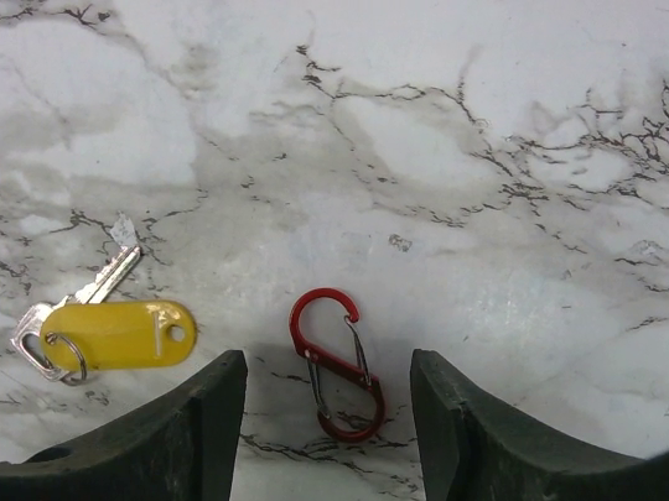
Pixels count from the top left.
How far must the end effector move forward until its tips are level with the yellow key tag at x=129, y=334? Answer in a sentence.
In the gripper's forward direction, the gap from the tips to the yellow key tag at x=129, y=334 measures 1.1 cm.
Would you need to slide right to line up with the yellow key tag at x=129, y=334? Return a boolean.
false
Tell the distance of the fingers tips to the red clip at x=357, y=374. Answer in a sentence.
From the end effector fingertips to the red clip at x=357, y=374 it is 1.5 cm.
